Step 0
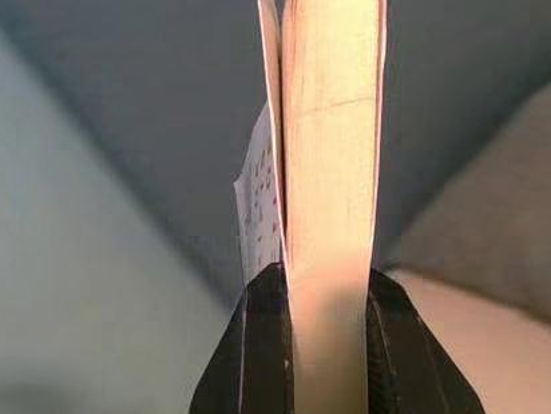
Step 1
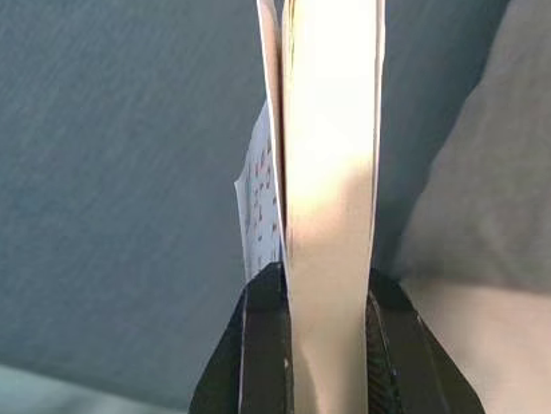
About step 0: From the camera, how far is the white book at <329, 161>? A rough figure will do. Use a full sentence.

The image puts the white book at <329, 161> at a depth of 4 inches.

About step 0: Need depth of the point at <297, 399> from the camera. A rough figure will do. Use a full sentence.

The point at <297, 399> lies at roughly 3 inches from the camera.

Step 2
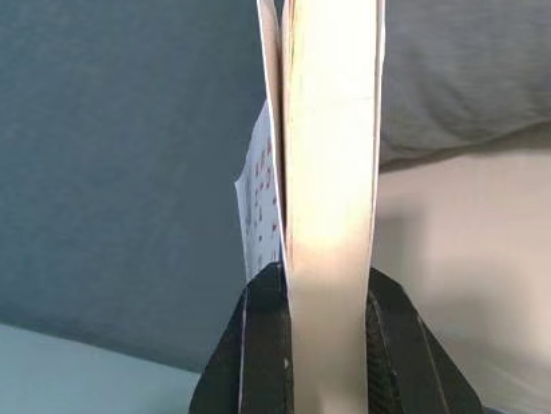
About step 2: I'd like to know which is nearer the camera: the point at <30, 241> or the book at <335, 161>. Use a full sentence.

Weighing the point at <30, 241> against the book at <335, 161> for camera distance, the nearer is the book at <335, 161>.

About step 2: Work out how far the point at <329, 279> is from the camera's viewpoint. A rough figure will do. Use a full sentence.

From the lens, the point at <329, 279> is about 3 inches away.

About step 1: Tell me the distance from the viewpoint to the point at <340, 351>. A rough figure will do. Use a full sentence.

Along the camera's viewing axis, the point at <340, 351> is 3 inches out.

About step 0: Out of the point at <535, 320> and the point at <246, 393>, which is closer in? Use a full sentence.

From the camera's viewpoint, the closer of the point at <535, 320> and the point at <246, 393> is the point at <246, 393>.

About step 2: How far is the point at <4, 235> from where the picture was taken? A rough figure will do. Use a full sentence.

The depth of the point at <4, 235> is 12 inches.

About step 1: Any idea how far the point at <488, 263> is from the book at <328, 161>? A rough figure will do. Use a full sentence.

A string stretched from the point at <488, 263> to the book at <328, 161> would measure 11 inches.

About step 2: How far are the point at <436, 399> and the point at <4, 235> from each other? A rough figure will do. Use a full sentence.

distance from the point at <436, 399> to the point at <4, 235> is roughly 12 inches

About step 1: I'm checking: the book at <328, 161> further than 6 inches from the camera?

no

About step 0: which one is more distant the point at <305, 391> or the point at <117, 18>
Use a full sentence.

Ranking the point at <305, 391> and the point at <117, 18> by depth, the farther comes out as the point at <117, 18>.

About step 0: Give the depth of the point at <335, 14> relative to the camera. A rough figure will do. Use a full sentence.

The point at <335, 14> lies at roughly 4 inches from the camera.

